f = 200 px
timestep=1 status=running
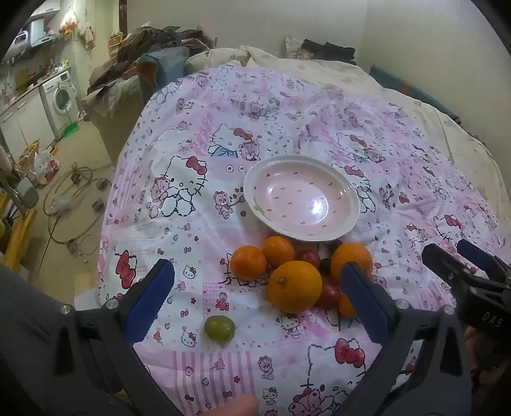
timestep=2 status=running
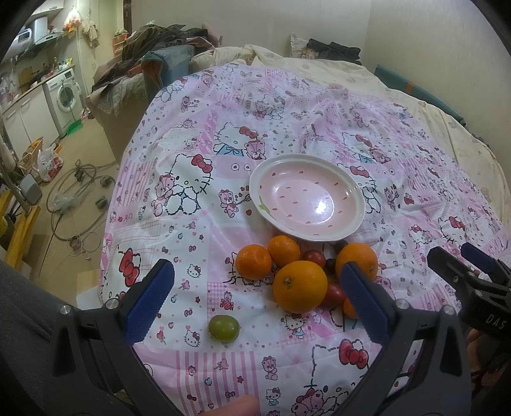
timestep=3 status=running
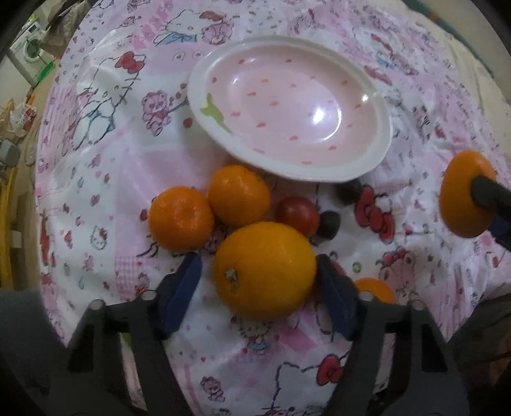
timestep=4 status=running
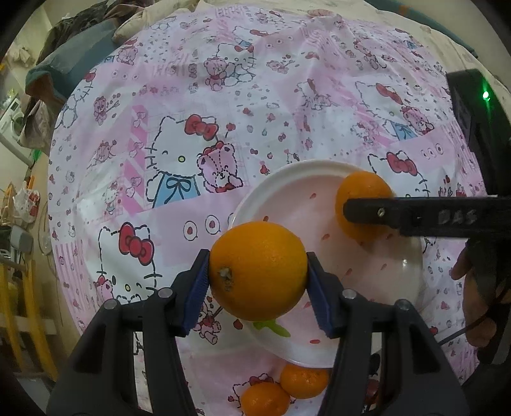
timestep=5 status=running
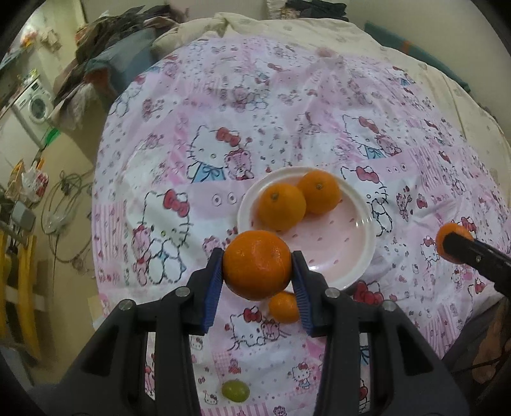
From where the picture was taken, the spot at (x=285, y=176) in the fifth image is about 30 cm away.
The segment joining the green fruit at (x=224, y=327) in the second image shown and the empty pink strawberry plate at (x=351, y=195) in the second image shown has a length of 29 cm.
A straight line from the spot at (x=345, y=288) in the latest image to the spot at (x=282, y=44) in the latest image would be 79 cm long.
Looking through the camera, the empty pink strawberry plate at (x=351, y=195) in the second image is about 33 cm away.
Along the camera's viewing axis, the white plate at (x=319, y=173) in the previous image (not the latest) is 19 cm out.
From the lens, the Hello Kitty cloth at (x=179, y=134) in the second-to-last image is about 22 cm away.
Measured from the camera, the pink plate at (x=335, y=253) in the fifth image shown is 26 cm away.
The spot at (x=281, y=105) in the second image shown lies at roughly 53 cm from the camera.
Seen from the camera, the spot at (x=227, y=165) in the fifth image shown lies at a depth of 31 cm.
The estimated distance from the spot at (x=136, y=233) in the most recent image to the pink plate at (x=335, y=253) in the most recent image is 28 cm.
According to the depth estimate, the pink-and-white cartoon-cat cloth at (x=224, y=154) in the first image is 37 cm from the camera.
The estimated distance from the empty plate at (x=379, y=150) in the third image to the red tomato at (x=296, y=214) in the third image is 10 cm.
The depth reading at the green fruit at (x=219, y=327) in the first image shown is 17 cm.
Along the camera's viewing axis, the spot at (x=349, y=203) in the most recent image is 29 cm out.
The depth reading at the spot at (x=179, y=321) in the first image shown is 17 cm.
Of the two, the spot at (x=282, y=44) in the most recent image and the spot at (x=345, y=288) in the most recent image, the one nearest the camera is the spot at (x=345, y=288) in the most recent image.
